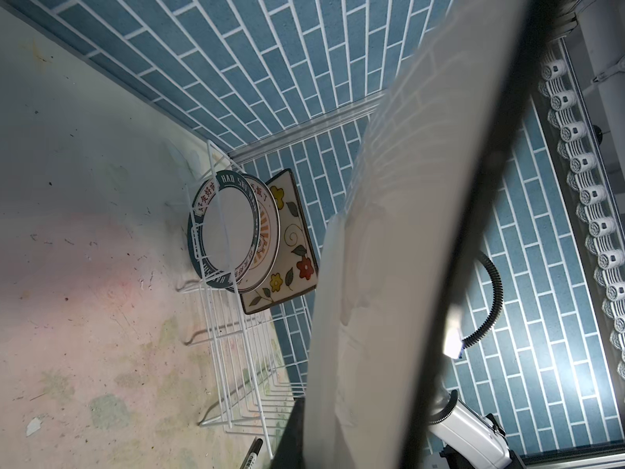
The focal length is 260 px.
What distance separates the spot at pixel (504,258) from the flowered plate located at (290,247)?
I'd say 591 mm.
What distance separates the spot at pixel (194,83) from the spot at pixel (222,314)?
I'd say 419 mm.
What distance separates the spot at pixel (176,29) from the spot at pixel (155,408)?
I'd say 499 mm.
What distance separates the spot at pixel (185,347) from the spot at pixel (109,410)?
I'd say 129 mm.
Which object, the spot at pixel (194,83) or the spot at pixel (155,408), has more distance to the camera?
The spot at pixel (194,83), I'd say.
